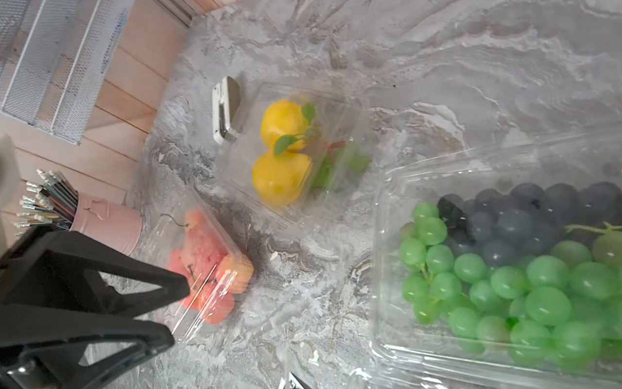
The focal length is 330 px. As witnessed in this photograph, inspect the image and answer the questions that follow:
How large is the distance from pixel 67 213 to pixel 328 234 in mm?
456

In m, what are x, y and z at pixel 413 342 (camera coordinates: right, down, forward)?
(0.083, 0.114, 0.265)

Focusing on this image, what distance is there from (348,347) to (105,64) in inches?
24.07

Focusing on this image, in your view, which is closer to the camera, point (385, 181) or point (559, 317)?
point (559, 317)

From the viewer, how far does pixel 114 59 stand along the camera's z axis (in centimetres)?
68.6

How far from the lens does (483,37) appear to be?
1.040ft

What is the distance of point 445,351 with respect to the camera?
9.73 inches

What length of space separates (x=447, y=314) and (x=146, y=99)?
0.755 metres

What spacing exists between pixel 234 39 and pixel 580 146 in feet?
1.763

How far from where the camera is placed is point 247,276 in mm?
369

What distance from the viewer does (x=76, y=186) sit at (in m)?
0.671

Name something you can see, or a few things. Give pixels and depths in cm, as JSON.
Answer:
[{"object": "yellow-fruit box", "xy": [344, 111], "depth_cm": 38.8}]

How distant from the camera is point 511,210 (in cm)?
21.0

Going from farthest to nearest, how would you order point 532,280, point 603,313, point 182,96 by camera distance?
point 182,96 → point 532,280 → point 603,313

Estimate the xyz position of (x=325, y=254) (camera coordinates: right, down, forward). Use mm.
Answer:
(13, 61, 343)

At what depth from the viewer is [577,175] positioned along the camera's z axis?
9.43 inches

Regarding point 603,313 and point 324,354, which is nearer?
point 603,313

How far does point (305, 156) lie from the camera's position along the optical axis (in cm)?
34.9
